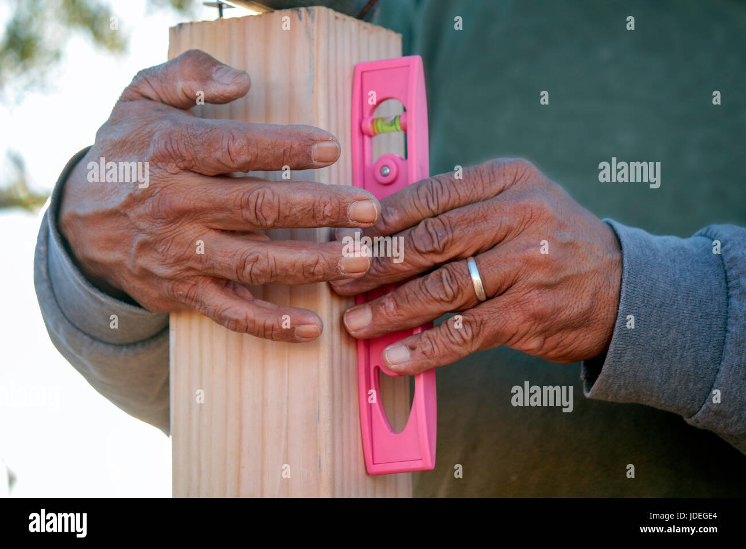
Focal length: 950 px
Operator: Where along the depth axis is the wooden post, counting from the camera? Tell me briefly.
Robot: I'd estimate 49.9 cm.
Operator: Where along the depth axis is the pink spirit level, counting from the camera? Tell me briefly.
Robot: I'd estimate 51.7 cm.
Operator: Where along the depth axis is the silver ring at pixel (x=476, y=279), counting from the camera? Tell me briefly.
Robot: I'd estimate 49.6 cm.
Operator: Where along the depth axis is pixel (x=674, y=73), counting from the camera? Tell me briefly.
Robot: I'd estimate 67.1 cm.
